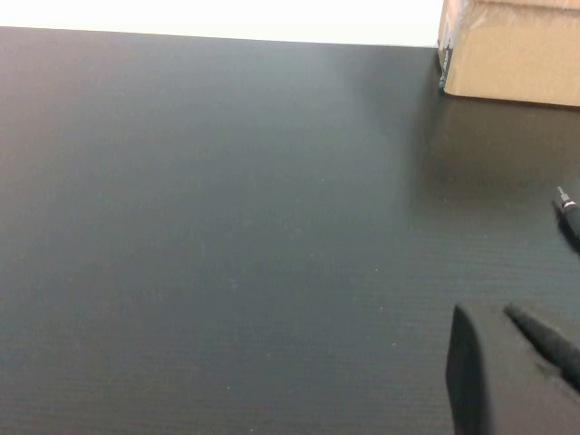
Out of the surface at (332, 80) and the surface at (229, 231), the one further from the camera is the surface at (332, 80).
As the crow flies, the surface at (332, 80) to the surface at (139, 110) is 17.9 cm.
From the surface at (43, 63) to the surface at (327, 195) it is 32.3 cm.
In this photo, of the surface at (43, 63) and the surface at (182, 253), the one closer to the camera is the surface at (182, 253).
